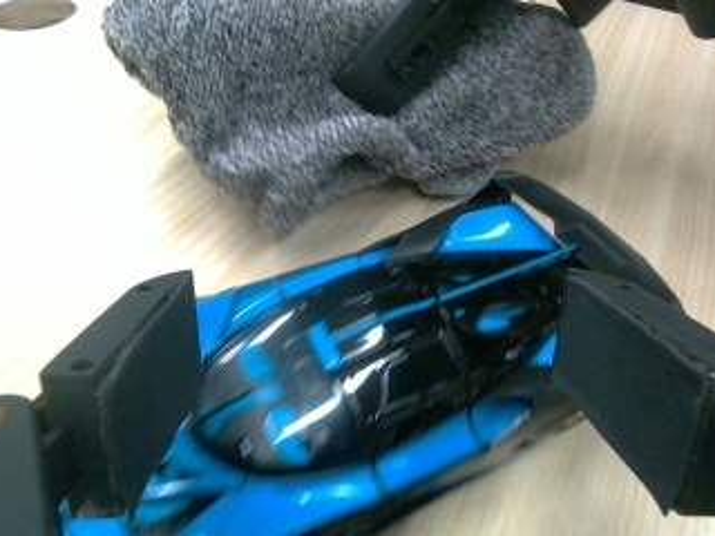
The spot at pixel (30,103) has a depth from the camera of 212 millimeters.
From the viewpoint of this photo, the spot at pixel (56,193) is 178 millimeters away.
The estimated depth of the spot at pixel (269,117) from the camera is 154 millimeters.
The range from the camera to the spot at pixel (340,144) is 156 millimeters.
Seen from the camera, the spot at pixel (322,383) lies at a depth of 106 millimeters.
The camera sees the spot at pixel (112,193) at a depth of 180 millimeters.
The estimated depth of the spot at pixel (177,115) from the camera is 147 millimeters.
